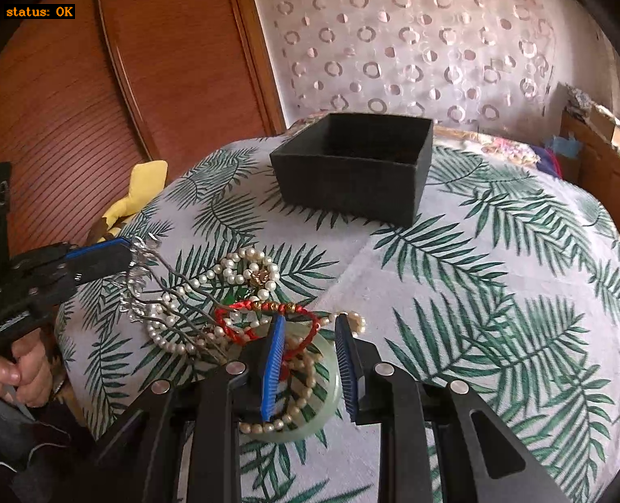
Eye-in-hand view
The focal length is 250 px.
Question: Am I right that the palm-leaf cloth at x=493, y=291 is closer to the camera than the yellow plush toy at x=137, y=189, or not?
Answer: yep

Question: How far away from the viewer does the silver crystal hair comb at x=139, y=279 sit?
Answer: It's 13.3 centimeters away.

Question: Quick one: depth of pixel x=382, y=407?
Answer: Roughly 6.5 centimeters from the viewpoint.

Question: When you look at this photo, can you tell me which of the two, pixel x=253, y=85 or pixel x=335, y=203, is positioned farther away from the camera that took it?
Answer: The farther one is pixel x=253, y=85.

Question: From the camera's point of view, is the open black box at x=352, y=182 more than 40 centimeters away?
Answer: nope

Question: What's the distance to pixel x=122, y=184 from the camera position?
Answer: 69.8 centimeters or so.

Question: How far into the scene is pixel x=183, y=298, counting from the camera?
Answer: Roughly 18.7 centimeters from the viewpoint.

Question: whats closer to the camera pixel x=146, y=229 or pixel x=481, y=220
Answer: Closer: pixel x=481, y=220

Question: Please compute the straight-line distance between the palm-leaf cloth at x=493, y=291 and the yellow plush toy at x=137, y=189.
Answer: About 72.5 centimeters, straight-line.

